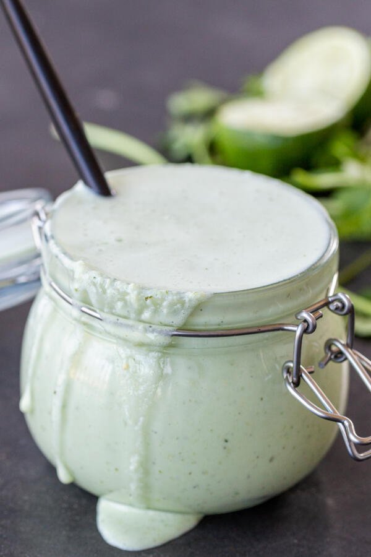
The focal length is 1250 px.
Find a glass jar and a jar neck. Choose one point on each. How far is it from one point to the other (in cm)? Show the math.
Glass jar: at (177, 393), depth ≈ 33.8 cm
Jar neck: at (189, 302), depth ≈ 32.8 cm
Difference in the image plane ≈ 2.5 cm
Depth difference = 33.8 − 32.8 = 1.0 cm
Total distance = √(difference in the image plane² + depth difference²) = √(2.5² + 1.0²) = 2.7 cm
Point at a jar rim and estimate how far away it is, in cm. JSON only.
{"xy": [217, 299], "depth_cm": 32.9}
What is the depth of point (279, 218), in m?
0.37
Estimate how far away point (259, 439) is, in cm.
34.7
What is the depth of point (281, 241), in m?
0.36
